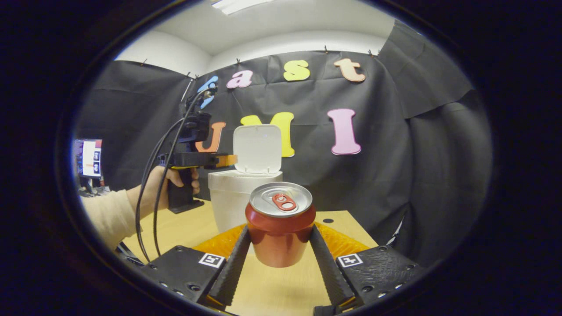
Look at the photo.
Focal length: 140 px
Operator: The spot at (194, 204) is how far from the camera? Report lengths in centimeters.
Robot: 21.8 cm
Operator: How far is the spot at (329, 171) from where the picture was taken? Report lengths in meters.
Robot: 0.722 m
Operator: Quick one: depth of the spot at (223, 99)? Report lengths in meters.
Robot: 0.925 m
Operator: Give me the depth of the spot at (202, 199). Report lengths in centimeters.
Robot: 90.1 cm
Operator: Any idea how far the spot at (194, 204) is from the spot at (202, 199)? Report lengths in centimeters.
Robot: 84.2 cm
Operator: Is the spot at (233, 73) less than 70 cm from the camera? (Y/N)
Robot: N
